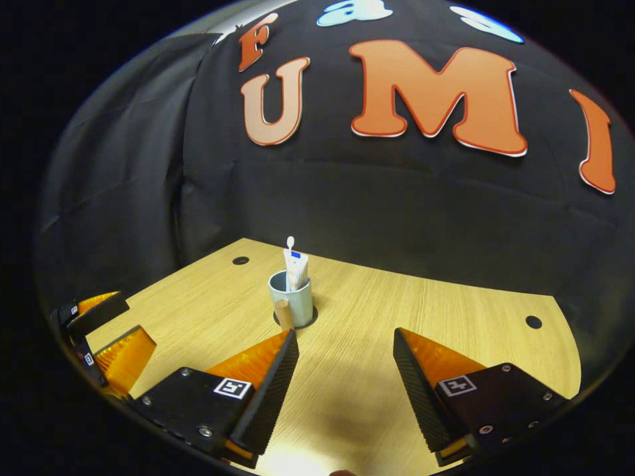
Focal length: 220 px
Measured from the camera, the surface at (510,169) is 8.9 inches away.
The distance between the lens and the surface at (475,207) is 11.9 inches.
A straight line from the surface at (510,169) to the surface at (243,166) would be 25.2 inches long.
The real-world distance between the surface at (516,242) and the surface at (475,207) is approximately 5.1 inches.
In camera coordinates, the surface at (516,242) has a depth of 11.0 inches.
The actual distance between the surface at (375,189) and the surface at (341,281) is close to 10.5 inches.
